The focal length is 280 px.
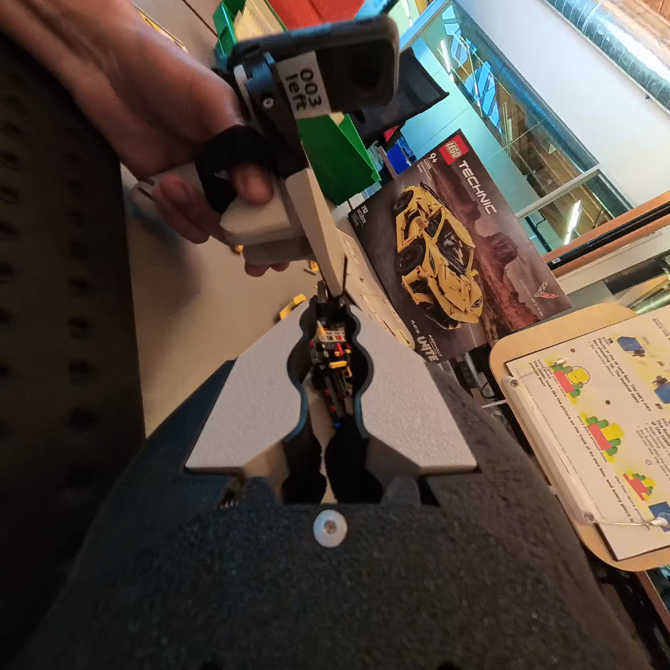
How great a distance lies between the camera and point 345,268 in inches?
6.04

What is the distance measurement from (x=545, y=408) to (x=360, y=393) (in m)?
0.486

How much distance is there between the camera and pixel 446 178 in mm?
539

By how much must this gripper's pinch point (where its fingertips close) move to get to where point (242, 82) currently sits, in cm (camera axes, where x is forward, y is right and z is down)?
(0.5, -5.1, -12.6)

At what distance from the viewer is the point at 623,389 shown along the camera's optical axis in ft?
1.388

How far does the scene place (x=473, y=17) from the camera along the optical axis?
13.218ft

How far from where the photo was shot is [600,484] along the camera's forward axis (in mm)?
396

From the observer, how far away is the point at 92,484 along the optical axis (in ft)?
0.347

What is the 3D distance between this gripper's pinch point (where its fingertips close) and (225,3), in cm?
58.5

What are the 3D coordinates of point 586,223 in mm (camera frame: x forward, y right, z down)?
(3672, 3284, -1456)

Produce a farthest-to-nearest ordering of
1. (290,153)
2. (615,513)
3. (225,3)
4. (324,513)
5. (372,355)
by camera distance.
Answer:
1. (225,3)
2. (615,513)
3. (290,153)
4. (372,355)
5. (324,513)

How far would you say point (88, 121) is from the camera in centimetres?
17.6

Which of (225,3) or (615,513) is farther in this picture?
(225,3)

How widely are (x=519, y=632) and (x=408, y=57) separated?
1.797 m

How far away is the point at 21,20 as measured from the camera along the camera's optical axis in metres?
0.147

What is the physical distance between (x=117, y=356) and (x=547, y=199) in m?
4.414

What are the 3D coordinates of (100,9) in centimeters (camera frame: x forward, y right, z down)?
(14.7, -12.3, -17.1)

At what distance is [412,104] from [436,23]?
5.462 meters

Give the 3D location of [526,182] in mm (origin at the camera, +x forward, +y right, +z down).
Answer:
(3740, 2547, -2027)

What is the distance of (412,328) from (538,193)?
4.451 m

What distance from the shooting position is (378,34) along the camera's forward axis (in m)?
0.169

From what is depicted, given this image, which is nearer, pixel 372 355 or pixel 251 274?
pixel 372 355

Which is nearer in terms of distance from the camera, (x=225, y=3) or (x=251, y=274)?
(x=251, y=274)

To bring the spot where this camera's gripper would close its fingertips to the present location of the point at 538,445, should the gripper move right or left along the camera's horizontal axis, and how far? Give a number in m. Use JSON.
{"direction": "right", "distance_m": 0.307}

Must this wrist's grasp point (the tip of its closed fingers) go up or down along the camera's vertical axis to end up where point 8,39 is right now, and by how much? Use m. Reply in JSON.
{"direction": "up", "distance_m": 0.150}

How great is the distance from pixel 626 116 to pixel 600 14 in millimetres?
1028

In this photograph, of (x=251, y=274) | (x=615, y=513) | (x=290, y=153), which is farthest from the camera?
(x=615, y=513)
